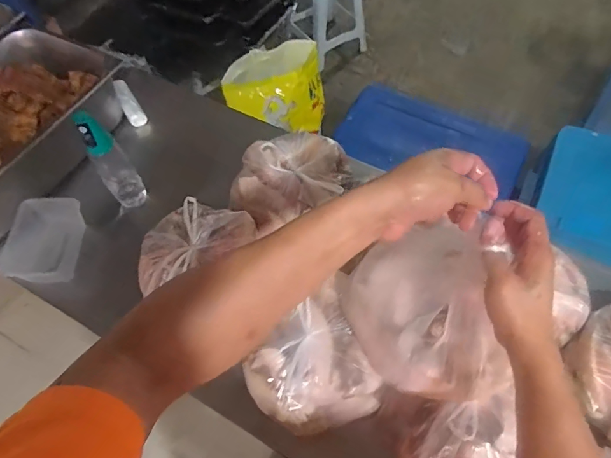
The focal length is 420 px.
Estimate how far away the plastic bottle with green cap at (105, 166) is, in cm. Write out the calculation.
Edges: (77, 112), (139, 206)
Actual span ≈ 22.6 cm
Span in the image = √((139 − 77)² + (206 − 112)²) = 113 px
Depth = focal length × actual span / span in the image = 420 × 22.6 / 113 = 84.0 cm
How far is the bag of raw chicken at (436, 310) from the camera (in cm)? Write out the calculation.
Edges: (441, 220), (440, 399)
Actual span ≈ 21.7 cm
Span in the image = √((441 − 440)² + (399 − 220)²) = 179 px
Depth = focal length × actual span / span in the image = 420 × 21.7 / 179 = 50.9 cm
